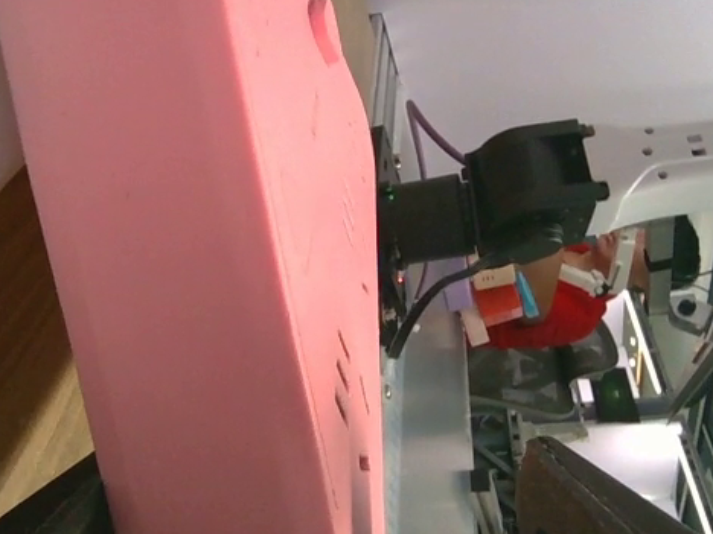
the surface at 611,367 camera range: 197.2 cm.
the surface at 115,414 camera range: 6.7 cm.
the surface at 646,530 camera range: 6.5 cm.
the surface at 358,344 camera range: 10.8 cm.
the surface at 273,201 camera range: 6.8 cm.
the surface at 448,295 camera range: 81.6 cm.
